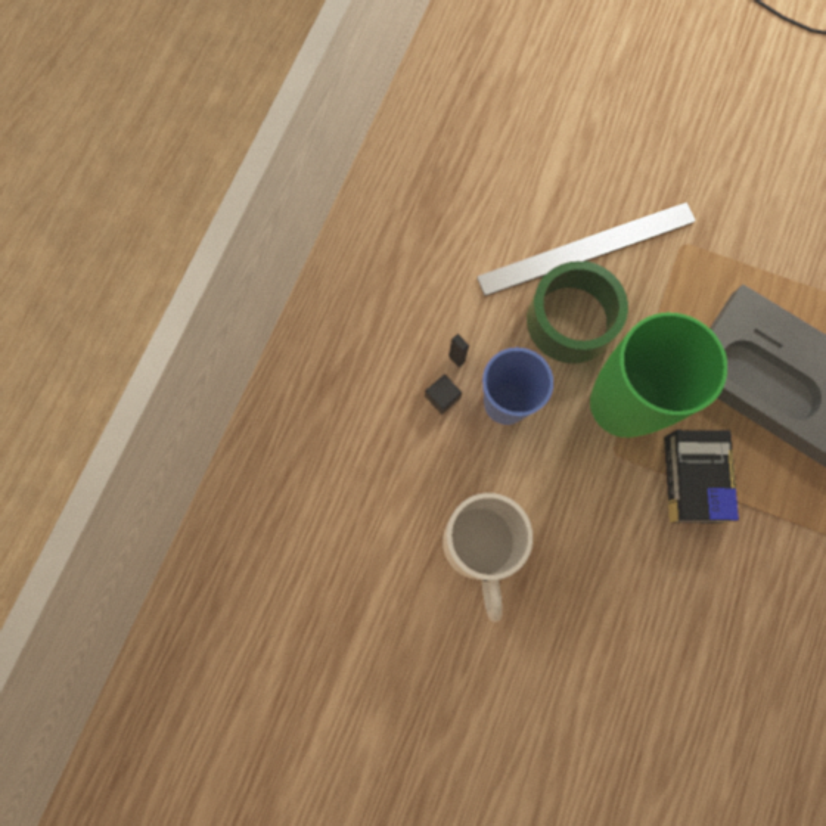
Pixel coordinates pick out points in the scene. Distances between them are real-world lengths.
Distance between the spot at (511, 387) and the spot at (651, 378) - 14.2 centimeters
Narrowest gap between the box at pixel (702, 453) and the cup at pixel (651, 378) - 1.1 centimeters
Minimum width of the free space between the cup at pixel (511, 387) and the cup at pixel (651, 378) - 4.5 centimeters
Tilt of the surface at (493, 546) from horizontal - 0 deg
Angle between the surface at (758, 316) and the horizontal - 0 deg
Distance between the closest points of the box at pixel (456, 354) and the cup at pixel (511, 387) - 3.0 centimeters
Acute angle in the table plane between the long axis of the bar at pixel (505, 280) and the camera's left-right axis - 21 deg
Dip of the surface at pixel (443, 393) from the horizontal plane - 1 deg
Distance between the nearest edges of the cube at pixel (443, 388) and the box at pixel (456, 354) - 2.1 centimeters
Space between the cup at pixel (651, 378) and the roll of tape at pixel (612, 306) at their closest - 1.5 centimeters
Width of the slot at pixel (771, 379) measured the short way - 4.9 centimeters
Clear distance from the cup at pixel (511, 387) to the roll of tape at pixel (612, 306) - 3.9 centimeters
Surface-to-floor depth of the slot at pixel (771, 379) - 1.8 centimeters
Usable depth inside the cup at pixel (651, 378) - 13.6 centimeters
